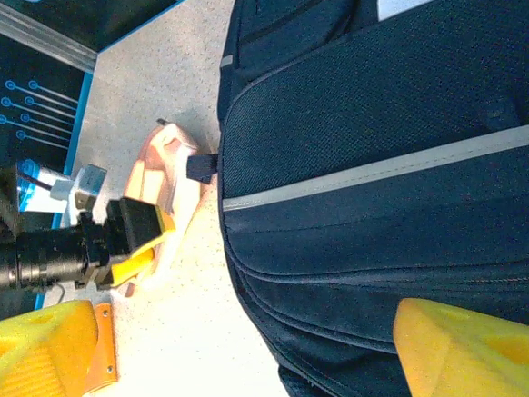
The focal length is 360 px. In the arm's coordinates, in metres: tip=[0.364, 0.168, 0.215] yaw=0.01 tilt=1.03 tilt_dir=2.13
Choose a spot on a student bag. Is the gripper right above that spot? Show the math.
Student bag: at (384, 146)
Going straight down, the gripper lands at: (380, 317)
Error right in the image ≈ 0.012 m
Error up in the image ≈ 0.083 m
Image right, in the arm's axes = (cos(yaw), sin(yaw)) = (cos(0.01), sin(0.01)) = (1.000, 0.010)
Image up, in the arm's axes = (-sin(yaw), cos(yaw)) = (-0.010, 1.000)
Move = error right × image right + error up × image up = 0.012 × (1.000, 0.010) + 0.083 × (-0.010, 1.000) = (0.011, 0.083) m
New position = tip + move = (0.364, 0.168) + (0.011, 0.083) = (0.375, 0.251) m
Length of the move = √(0.011² + 0.083²) = 0.084 m
Lined up (within 0.02 m)? 0.084 ≥ 0.02, so no
